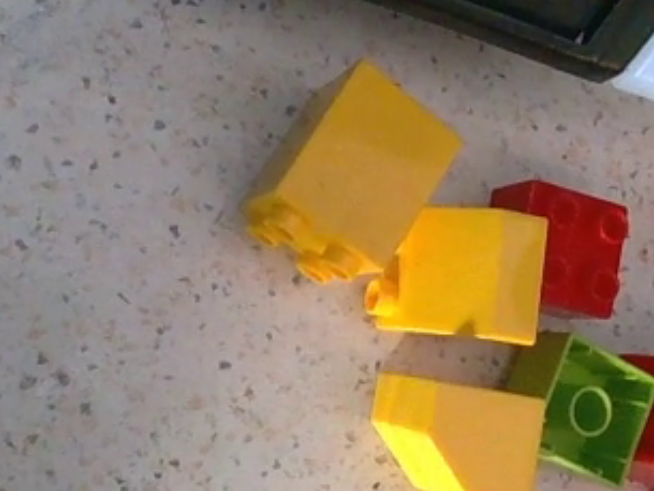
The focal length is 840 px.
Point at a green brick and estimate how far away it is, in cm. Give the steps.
Pixel: (586, 402)
Edges: (510, 371), (637, 434)
Size in the image = √((637 - 510)² + (434 - 371)²) = 142 px
True size ≈ 3.6 cm
Distance from the camera = focal length × true size / size in the image = 840 × 3.6 / 142 = 21.3 cm
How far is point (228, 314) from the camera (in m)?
0.210
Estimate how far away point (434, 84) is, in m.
0.231
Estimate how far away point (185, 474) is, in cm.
20.5
